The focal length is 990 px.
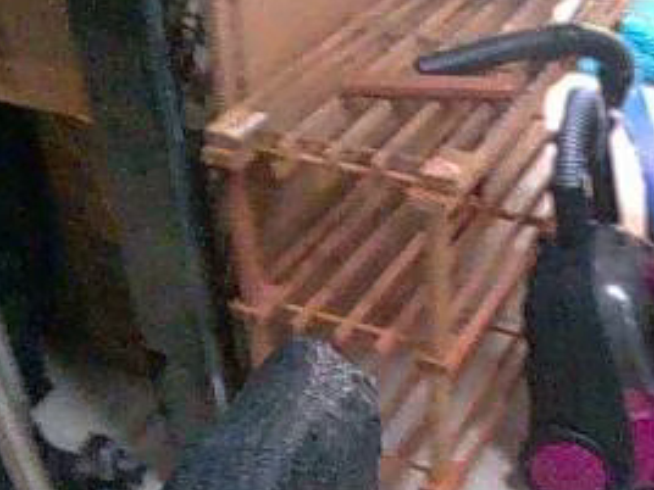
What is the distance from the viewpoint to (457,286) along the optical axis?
0.928 meters

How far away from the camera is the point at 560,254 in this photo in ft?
3.205

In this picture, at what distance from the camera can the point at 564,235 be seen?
3.186 ft

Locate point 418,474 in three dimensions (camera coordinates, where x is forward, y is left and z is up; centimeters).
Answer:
(109.3, -10.3, -26.0)

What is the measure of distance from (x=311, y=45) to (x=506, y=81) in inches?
10.00

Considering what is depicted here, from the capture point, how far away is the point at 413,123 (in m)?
0.891

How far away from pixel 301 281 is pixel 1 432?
42.6 centimetres

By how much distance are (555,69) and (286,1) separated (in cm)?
27.9

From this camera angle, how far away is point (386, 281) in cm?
98.3

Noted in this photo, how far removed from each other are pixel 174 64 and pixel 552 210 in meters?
0.387

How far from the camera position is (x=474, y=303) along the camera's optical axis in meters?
1.048

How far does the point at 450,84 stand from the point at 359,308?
231 millimetres

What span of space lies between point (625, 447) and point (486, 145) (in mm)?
359

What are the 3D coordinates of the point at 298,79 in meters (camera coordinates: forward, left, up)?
(0.985, 0.024, 0.161)

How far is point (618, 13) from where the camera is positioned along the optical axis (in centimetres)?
111.1

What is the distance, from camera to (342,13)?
114.5 centimetres

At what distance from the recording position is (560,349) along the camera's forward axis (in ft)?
3.199

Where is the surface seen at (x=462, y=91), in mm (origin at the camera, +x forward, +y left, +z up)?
(922, -128, 144)
